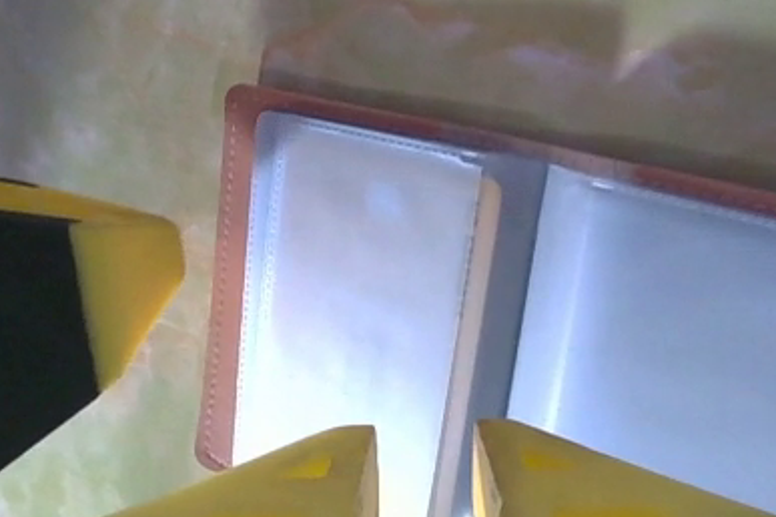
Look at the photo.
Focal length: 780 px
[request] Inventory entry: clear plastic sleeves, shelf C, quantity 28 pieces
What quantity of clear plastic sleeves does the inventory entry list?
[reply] The entry lists 28 pieces.
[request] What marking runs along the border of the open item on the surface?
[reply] A line of light stitching runs along its border.
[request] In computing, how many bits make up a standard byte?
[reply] Eight bits
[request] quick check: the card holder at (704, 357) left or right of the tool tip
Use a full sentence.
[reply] Relative to the end effector, the card holder at (704, 357) falls on the right.
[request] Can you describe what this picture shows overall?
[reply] An open brown holder with clear plastic sleeves lies on a mottled, greenish surface. Yellow gripper fingers reach in from the bottom, and a yellow and black object juts in from the left.
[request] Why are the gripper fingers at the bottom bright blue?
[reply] They're yellow, not blue.
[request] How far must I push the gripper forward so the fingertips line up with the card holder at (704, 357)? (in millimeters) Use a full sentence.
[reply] Projected onto the approach axis, the distance from the fingertips to the card holder at (704, 357) comes to 39 millimeters.
